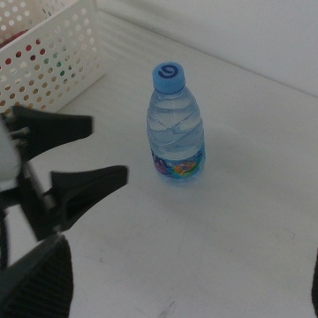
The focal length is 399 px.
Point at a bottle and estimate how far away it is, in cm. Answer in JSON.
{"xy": [176, 128], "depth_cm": 41.7}
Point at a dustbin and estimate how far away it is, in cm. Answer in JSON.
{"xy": [22, 62], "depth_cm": 49.6}
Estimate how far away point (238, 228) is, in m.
0.465
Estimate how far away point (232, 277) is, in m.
0.431
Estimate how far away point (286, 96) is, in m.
0.582
